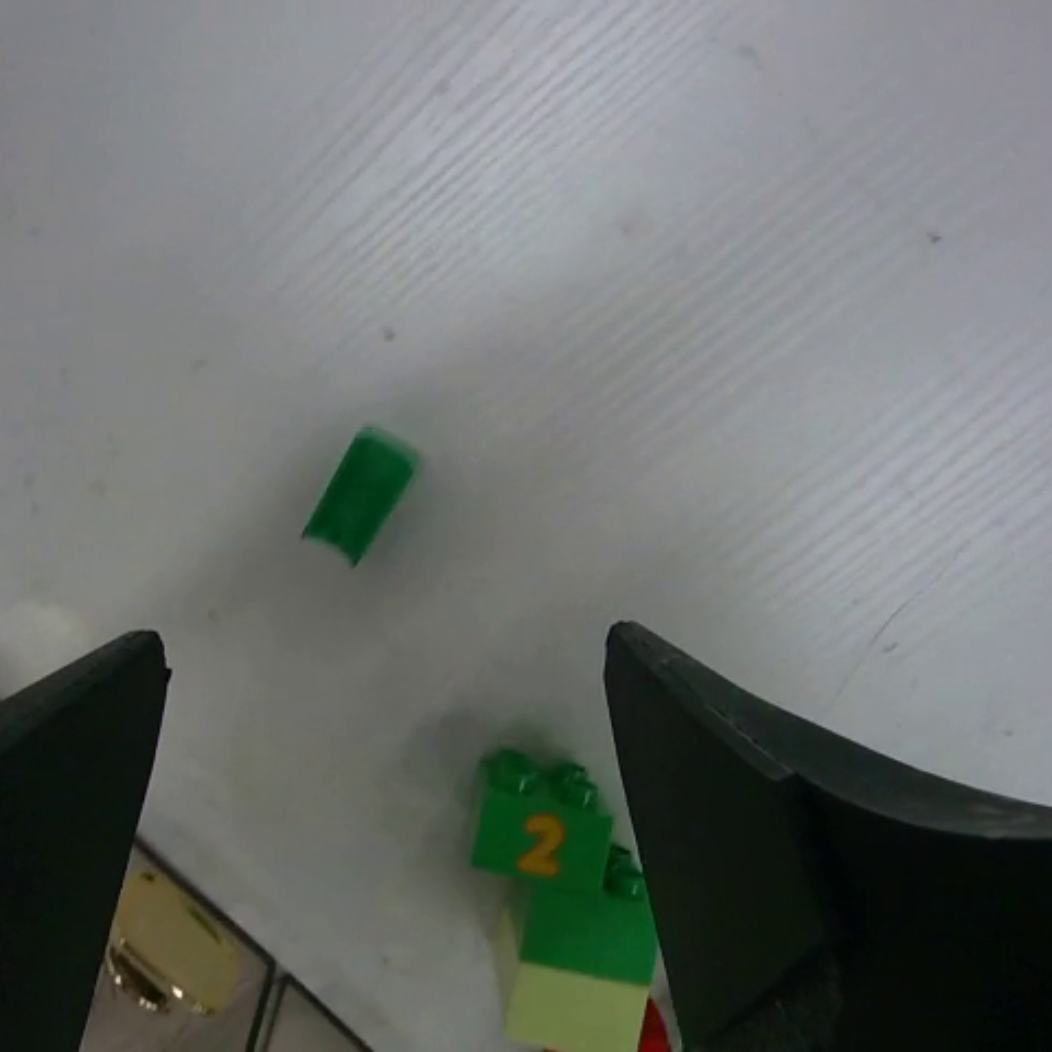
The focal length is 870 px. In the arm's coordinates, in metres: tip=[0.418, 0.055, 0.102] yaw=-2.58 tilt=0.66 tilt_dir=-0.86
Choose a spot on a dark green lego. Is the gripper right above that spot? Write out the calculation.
Dark green lego: pixel (544, 822)
Going straight down, the gripper lands at: (428, 543)
Gap right in the image ≈ 0.030 m
Gap up in the image ≈ -0.061 m
Image right, in the arm's axes = (cos(yaw), sin(yaw)) = (cos(-2.58), sin(-2.58)) = (-0.846, -0.533)
Image up, in the arm's axes = (-sin(yaw), cos(yaw)) = (0.533, -0.846)
Move = gap right · image right + gap up · image up = 0.030 · (-0.846, -0.533) + (-0.061) · (0.533, -0.846) = (-0.058, 0.036) m
New position = tip + move = (0.418, 0.055) + (-0.058, 0.036) = (0.360, 0.091) m
Distance to move = √((-0.058)² + 0.036²) = 0.068 m
Lined up (within 0.02 m)? 0.068 ≥ 0.02, so no
